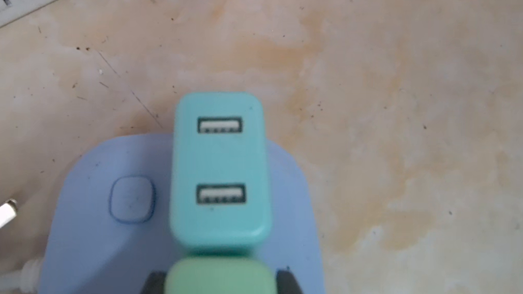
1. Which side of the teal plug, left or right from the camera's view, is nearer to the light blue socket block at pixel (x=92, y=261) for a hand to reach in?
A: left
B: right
A
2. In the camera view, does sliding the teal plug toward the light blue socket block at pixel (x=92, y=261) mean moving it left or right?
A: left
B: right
A
